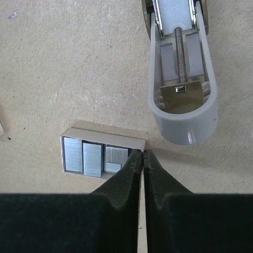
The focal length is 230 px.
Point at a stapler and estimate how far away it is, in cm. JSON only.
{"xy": [183, 129], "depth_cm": 7.0}
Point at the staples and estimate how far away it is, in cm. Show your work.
Pixel: (83, 157)
Edge pixels: (82, 159), (103, 159)
Size in the image = 103 − 82 = 21 px
Real size ≈ 1.4 cm
Distance = focal length × real size / size in the image = 230 × 1.4 / 21 = 15.3 cm
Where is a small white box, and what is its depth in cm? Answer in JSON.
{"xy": [99, 138], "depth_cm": 15.3}
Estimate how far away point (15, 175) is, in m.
0.190
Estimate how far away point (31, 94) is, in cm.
15.4
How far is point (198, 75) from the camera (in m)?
0.090
